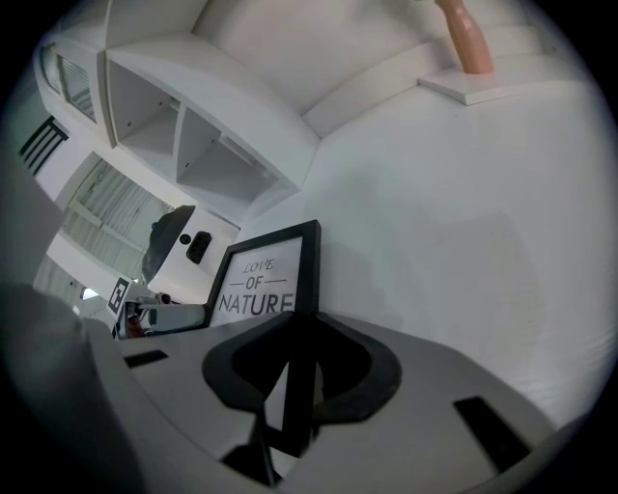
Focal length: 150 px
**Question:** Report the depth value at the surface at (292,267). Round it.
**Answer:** From the viewpoint of this photo, the surface at (292,267) is 13 cm away.

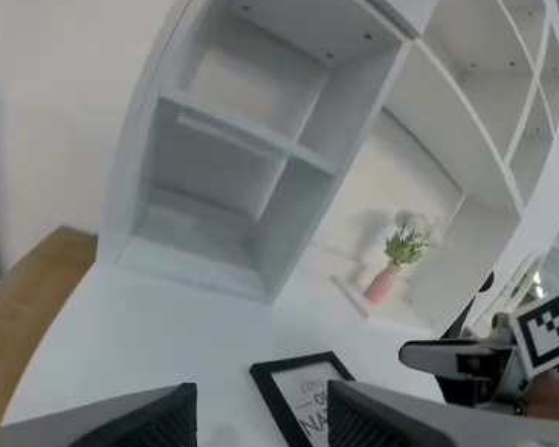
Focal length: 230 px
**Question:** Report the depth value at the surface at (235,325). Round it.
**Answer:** From the viewpoint of this photo, the surface at (235,325) is 30 cm away.

